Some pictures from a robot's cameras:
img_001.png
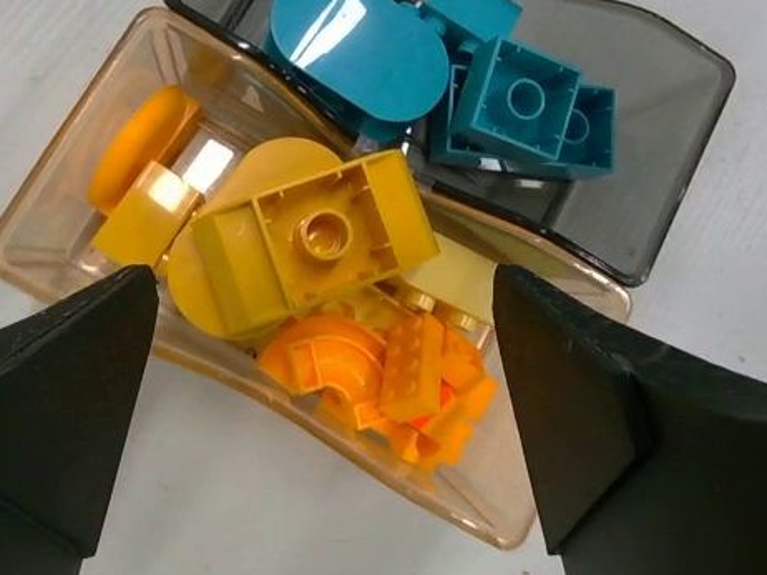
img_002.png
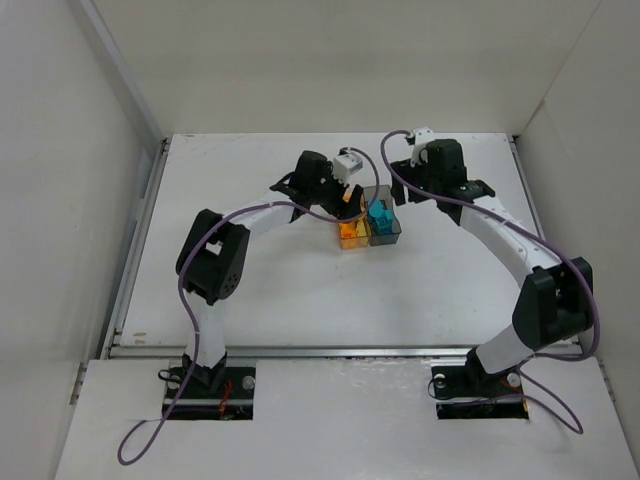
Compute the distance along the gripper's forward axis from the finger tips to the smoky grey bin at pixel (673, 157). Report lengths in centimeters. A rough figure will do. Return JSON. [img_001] {"estimate_cm": 6}
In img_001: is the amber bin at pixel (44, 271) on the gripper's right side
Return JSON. {"estimate": false}
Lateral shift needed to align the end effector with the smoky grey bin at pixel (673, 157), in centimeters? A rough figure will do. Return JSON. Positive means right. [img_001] {"right_cm": 11}
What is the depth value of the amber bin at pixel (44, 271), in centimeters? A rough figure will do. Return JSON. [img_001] {"estimate_cm": 17}
